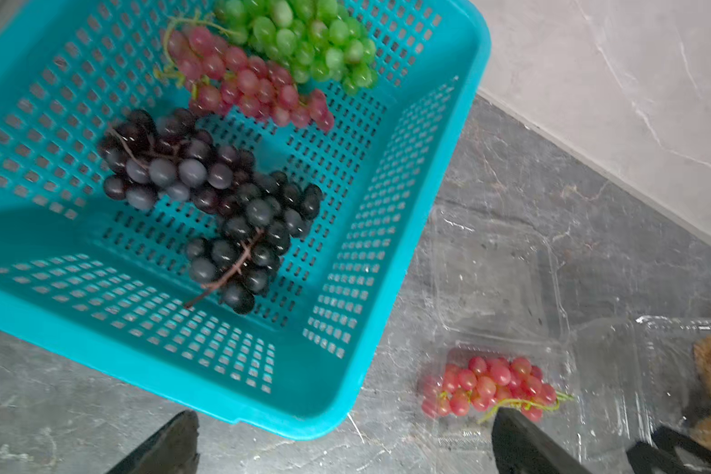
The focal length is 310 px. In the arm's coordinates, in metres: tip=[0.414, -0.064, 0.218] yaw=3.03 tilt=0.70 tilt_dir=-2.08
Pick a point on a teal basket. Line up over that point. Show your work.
Teal basket: pixel (62, 266)
Going straight down, the gripper lands at: (286, 359)
Offset right in the image ≈ -0.150 m
Offset up in the image ≈ 0.063 m
Image right, in the arm's axes = (cos(yaw), sin(yaw)) = (cos(3.03), sin(3.03)) = (-0.994, 0.111)
Image up, in the arm's axes = (-sin(yaw), cos(yaw)) = (-0.111, -0.994)
Move = offset right × image right + offset up × image up = -0.150 × (-0.994, 0.111) + 0.063 × (-0.111, -0.994) = (0.142, -0.079) m
Target = tip + move = (0.414, -0.064) + (0.142, -0.079) = (0.556, -0.143) m
Length of the move = √(0.142² + (-0.079)²) = 0.162 m
Lined up already (within 0.02 m)? 0.162 ≥ 0.02, so no
